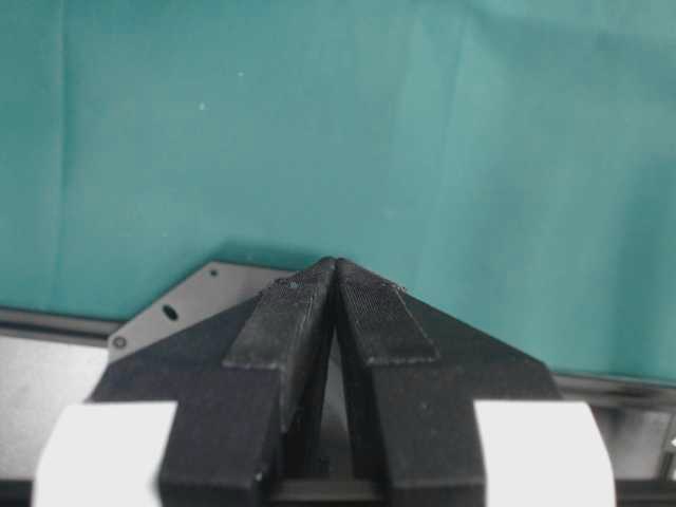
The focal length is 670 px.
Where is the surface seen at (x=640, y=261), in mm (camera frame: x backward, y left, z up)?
(-477, -224, -9)

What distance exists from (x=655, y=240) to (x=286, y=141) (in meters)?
0.27

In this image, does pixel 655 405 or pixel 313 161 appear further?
pixel 655 405

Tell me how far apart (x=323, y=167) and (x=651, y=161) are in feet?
0.74

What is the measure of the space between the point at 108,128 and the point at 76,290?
0.11m

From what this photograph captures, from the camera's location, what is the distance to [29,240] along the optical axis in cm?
44.4

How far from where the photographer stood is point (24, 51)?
0.42m

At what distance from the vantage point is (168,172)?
44.0cm

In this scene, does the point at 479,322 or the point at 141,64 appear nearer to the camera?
the point at 141,64

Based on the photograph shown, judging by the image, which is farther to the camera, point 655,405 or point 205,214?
point 655,405

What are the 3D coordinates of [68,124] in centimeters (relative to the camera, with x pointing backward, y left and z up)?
(-42.9, 16.5, 8.0)

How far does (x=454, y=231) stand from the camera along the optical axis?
46.2 cm

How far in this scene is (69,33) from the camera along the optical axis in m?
0.42

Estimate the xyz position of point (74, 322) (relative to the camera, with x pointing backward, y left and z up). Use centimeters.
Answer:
(-45.5, 17.1, -5.0)

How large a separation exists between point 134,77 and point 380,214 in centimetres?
18.2

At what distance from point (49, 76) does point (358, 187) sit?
20.9 cm

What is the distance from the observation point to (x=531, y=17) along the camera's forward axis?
0.43 meters

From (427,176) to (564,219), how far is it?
10.2cm

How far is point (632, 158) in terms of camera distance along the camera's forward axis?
0.46 m

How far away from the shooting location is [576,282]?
47.7 cm

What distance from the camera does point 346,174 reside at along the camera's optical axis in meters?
0.45
